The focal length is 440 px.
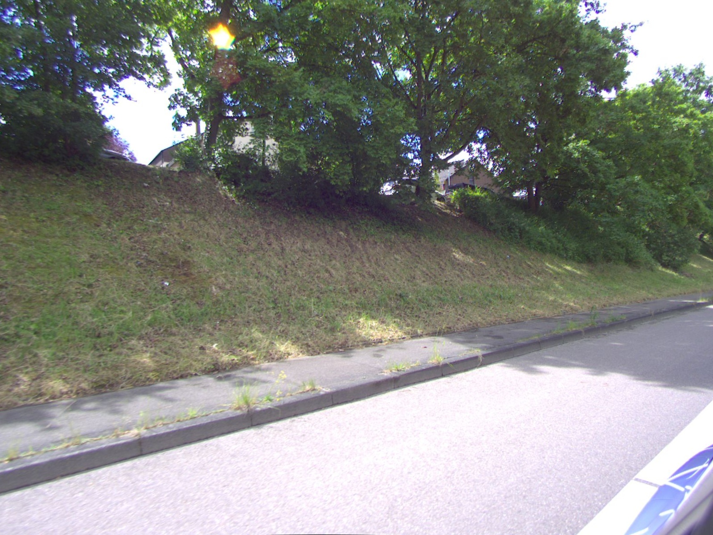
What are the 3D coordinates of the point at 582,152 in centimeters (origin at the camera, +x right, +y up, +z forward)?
(970, 479, 1987)

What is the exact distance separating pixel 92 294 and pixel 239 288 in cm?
243

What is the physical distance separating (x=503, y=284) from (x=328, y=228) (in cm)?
573

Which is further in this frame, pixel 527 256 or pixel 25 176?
pixel 527 256

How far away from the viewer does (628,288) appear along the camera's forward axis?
61.7 ft

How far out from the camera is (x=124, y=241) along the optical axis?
831 centimetres

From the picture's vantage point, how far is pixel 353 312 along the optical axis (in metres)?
8.85

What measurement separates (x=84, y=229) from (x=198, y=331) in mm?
3693

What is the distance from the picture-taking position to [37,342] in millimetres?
4939

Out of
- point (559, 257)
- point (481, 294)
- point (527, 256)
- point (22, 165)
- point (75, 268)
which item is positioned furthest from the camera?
point (559, 257)

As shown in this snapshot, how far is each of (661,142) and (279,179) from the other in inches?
865

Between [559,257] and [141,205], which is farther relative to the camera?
[559,257]

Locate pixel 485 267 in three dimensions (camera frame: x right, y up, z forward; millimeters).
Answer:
(4227, 7, 15034)

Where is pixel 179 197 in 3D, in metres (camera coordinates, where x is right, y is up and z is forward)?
(-4.58, 1.75, 11.10)

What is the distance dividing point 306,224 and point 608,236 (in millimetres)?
19124

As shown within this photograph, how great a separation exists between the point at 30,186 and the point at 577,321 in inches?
463

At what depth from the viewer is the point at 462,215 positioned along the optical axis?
2087 centimetres

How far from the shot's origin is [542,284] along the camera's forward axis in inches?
612

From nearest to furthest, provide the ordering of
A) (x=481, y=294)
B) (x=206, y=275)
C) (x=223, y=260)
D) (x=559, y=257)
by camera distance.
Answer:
1. (x=206, y=275)
2. (x=223, y=260)
3. (x=481, y=294)
4. (x=559, y=257)

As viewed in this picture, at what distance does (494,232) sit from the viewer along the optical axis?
66.4 feet

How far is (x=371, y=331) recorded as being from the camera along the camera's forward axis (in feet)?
25.9

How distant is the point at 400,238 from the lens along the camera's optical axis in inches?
587

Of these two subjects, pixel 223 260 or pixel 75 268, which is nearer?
pixel 75 268
